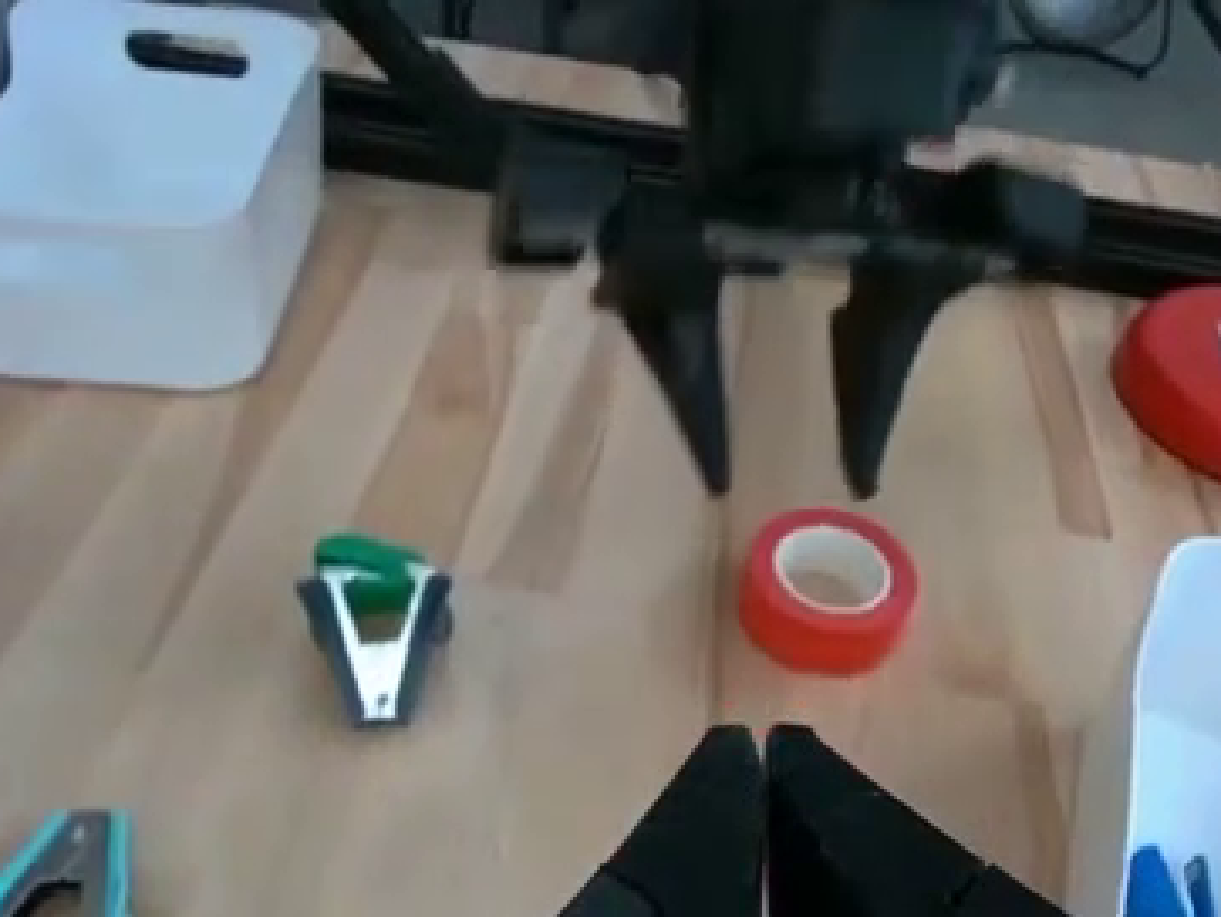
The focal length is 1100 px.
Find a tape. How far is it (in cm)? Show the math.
Pixel: (831, 571)
Edges: (740, 591), (915, 591)
Apparent span = 915 - 740 = 175 px
Real span ≈ 6.3 cm
Depth = focal length * real span / apparent span = 1100 * 6.3 / 175 = 39.6 cm
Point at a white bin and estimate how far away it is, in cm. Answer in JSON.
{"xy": [96, 237], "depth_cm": 39.2}
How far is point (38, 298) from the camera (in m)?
0.411
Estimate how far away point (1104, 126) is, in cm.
297.9
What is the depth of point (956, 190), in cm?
34.3
